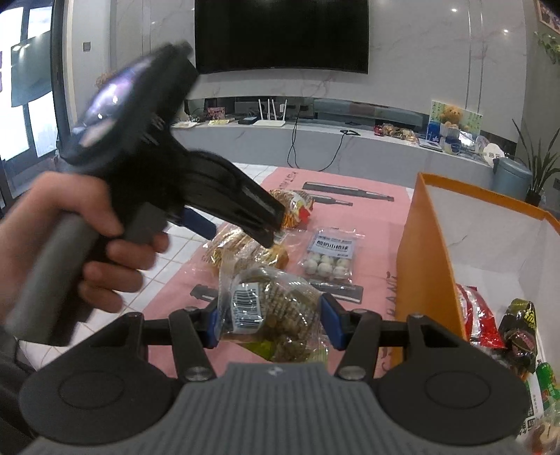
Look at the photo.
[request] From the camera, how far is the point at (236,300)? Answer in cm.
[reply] 12.1 cm
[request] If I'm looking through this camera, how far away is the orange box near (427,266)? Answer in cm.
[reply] 16.4 cm
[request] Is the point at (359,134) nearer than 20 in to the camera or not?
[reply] No
